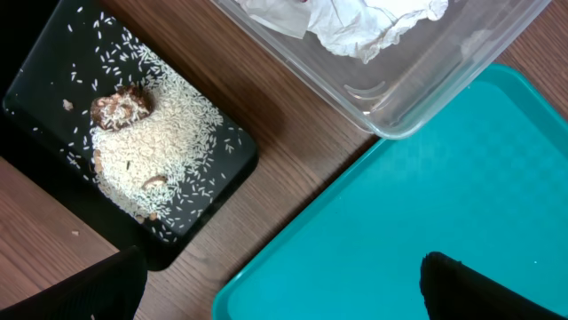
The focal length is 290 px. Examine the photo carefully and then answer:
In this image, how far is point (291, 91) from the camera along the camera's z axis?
29.6 centimetres

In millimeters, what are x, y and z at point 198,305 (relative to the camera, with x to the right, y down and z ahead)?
(-107, 178, 354)

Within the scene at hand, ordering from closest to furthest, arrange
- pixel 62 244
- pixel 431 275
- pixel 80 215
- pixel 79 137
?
pixel 431 275 → pixel 80 215 → pixel 79 137 → pixel 62 244

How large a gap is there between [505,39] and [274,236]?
0.874 feet

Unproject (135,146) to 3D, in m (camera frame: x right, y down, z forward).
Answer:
(-0.163, -0.016, 0.313)

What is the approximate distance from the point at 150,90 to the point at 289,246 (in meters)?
0.23

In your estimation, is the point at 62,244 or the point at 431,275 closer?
the point at 431,275

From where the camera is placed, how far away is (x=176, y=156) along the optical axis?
31.3 cm

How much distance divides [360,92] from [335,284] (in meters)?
0.22

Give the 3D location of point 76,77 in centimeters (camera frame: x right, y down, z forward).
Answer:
(-22.3, -8.9, 30.6)

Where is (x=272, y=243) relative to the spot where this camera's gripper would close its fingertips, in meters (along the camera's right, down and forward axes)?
(-0.013, 0.057, 0.225)

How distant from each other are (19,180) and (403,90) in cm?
44.3

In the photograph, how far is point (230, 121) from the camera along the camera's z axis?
0.993 ft

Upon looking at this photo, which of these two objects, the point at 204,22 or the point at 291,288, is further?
the point at 291,288

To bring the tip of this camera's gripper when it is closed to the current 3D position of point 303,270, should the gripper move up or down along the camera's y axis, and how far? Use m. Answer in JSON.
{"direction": "down", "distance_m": 0.092}

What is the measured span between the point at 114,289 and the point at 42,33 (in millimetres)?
349

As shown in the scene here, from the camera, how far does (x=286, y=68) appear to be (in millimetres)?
292

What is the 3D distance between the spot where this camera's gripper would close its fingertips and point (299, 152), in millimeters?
217

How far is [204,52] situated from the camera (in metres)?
0.29

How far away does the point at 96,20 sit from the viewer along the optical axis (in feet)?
0.96

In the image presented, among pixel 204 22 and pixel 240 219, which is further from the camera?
pixel 240 219

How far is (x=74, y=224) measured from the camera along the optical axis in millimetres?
344

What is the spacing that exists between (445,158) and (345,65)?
0.14m

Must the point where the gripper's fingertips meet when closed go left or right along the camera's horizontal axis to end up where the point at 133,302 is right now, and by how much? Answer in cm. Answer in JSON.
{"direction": "left", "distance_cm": 4.6}

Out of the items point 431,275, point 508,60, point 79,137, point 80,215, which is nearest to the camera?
point 431,275

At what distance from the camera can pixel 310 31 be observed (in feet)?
0.91

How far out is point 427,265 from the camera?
93 mm
